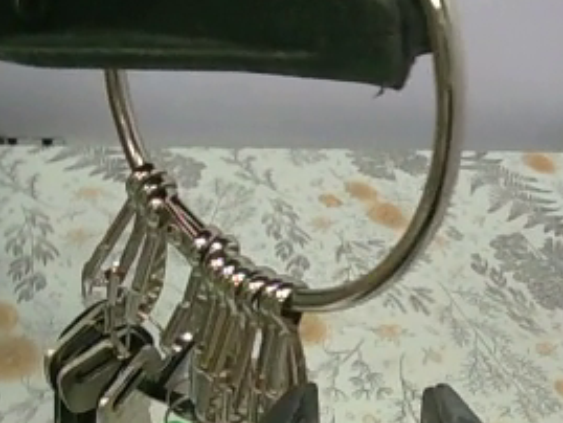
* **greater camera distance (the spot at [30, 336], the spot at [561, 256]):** spot at [561, 256]
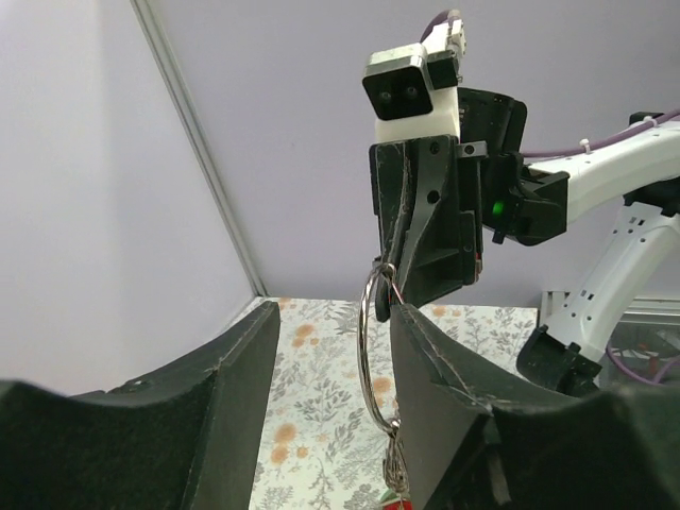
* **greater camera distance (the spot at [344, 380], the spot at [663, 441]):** spot at [344, 380]
